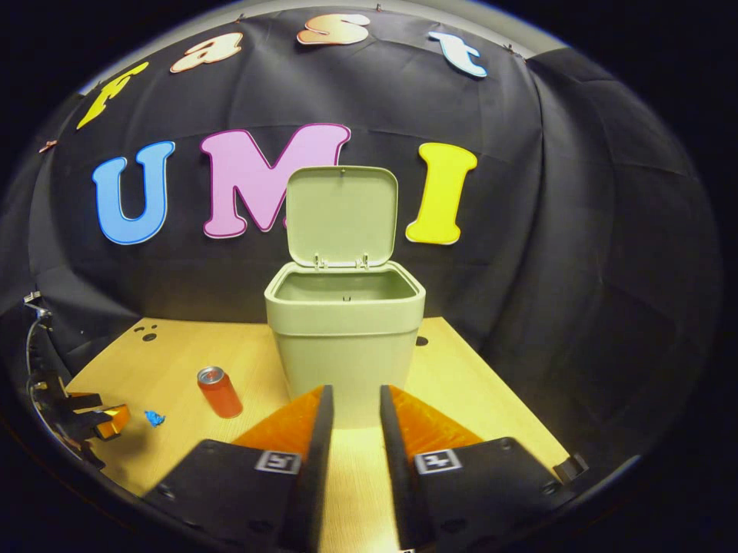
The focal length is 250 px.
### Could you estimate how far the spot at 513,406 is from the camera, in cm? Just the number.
36.8

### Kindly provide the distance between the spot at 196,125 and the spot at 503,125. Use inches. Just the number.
31.3

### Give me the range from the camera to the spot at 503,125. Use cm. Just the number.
48.2

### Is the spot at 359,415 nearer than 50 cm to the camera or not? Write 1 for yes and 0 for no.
1

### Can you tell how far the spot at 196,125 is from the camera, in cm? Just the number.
36.9

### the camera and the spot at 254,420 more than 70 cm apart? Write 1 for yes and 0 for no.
0

